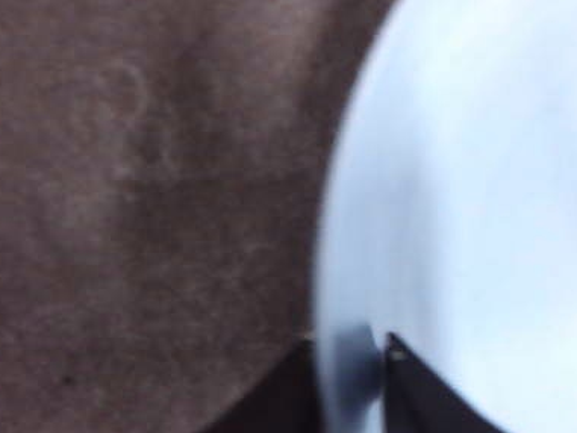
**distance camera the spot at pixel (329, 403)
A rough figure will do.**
12 centimetres

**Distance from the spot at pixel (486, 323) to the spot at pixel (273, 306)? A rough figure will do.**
5 centimetres

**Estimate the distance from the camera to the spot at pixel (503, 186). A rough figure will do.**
14 centimetres

